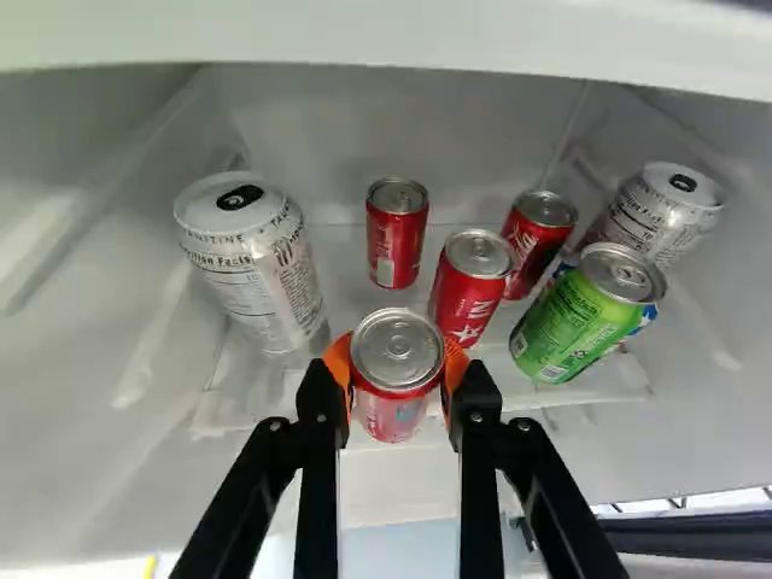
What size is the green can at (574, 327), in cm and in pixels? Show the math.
Physical size ≈ 12.4 cm
Opposite edges: (528, 375), (644, 256)
Size in the image = √((644 − 528)² + (375 − 256)²) = 166 px
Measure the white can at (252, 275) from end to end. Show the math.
Physical size ≈ 12.2 cm
Opposite edges: (228, 172), (271, 352)
Size in the image = √((271 − 228)² + (352 − 172)²) = 185 px
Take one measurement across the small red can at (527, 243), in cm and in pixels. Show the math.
Physical size ≈ 5.3 cm
Opposite edges: (503, 227), (551, 260)
Size in the image = √((551 − 503)² + (260 − 227)²) = 58 px
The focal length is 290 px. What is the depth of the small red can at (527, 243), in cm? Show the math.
Depth = focal length × physical size / size in the image = 290 × 5.3 / 58 = 26.5 cm
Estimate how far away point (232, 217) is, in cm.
14.4
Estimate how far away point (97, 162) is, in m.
0.143
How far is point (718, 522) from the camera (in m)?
0.213
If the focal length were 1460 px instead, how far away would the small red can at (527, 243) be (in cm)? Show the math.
Depth = focal length × physical size / size in the image = 1460 × 5.3 / 58 = 133.4 cm
